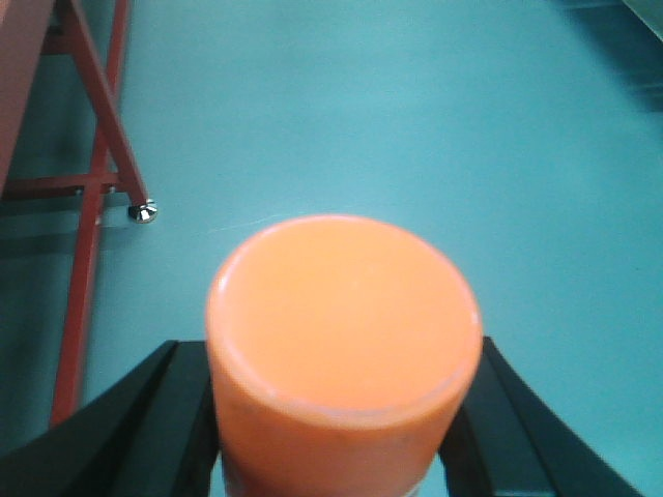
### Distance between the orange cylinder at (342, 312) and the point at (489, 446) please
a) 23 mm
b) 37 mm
b

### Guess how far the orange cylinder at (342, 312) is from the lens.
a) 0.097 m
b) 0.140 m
a

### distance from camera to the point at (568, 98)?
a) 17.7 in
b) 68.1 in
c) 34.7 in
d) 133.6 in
b

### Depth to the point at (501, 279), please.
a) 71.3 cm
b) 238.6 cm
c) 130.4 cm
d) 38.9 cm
c

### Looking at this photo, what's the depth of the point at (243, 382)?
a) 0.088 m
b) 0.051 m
a

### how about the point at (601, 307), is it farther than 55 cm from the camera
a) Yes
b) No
a

